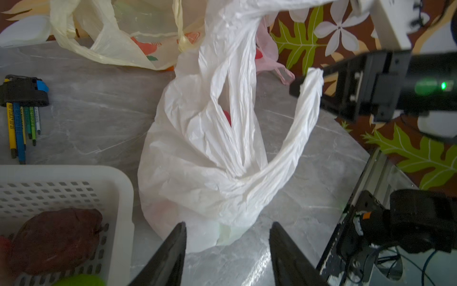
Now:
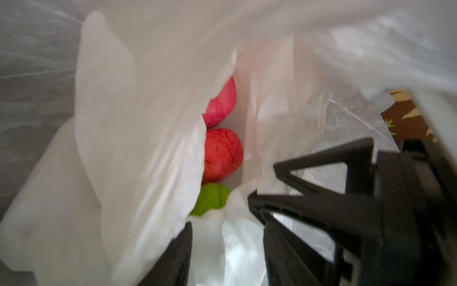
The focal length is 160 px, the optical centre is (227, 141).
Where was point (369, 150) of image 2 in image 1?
moved
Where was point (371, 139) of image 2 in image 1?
moved
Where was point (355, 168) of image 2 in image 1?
moved
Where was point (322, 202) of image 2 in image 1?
moved
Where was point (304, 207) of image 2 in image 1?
moved
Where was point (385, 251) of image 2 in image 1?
moved
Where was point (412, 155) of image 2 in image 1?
moved
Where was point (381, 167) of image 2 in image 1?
moved
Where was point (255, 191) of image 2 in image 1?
moved
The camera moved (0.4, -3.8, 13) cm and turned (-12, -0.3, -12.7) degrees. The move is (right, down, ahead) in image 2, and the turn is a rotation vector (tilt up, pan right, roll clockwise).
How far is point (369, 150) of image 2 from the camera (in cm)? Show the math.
Match in image 1: it moved, so can't triangulate
Depth by eye ≈ 11.1 cm
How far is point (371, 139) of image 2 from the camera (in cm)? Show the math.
Match in image 1: it moved, so can't triangulate
Depth by eye ≈ 11.5 cm
